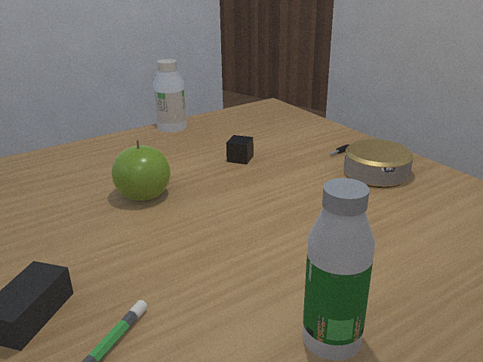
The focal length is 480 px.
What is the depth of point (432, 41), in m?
0.80
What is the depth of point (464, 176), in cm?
62.8
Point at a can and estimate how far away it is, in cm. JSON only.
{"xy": [378, 163], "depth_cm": 58.6}
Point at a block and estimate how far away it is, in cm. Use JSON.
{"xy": [32, 302], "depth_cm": 37.5}
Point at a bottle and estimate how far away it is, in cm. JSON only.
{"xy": [169, 97], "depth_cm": 75.8}
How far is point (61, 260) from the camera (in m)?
0.47
